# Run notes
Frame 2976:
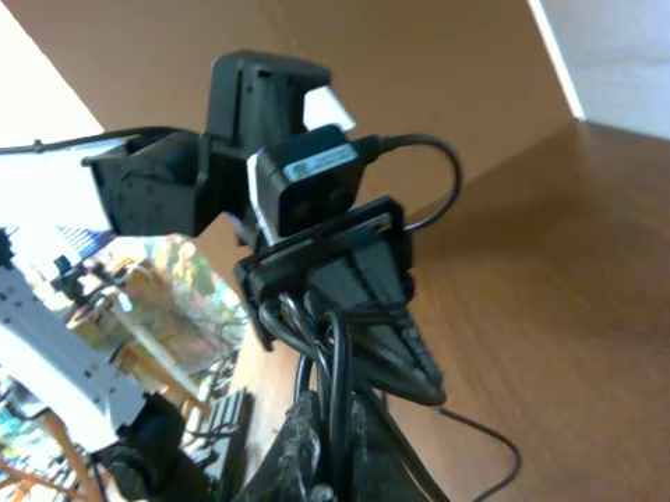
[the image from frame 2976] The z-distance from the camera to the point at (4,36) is two hundred fifteen centimetres.
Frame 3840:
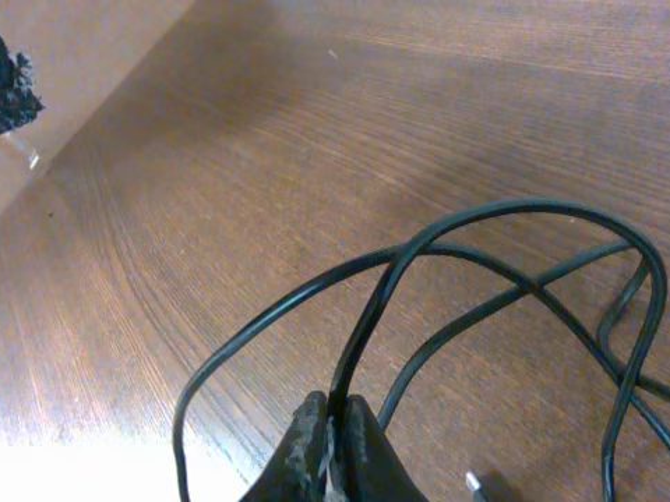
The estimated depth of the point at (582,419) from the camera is sixteen centimetres.
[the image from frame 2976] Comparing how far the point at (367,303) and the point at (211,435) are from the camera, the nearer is the point at (367,303).
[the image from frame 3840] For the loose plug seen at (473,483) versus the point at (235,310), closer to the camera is the loose plug seen at (473,483).
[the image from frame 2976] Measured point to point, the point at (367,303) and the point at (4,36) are two hundred seventy-one centimetres apart.
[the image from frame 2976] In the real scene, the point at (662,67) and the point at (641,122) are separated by thirteen centimetres, point to point.
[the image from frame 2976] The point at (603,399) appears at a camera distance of thirty-nine centimetres.
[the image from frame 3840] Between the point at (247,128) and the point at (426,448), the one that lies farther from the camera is the point at (247,128).
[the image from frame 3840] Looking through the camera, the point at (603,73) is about twenty-three centimetres away.
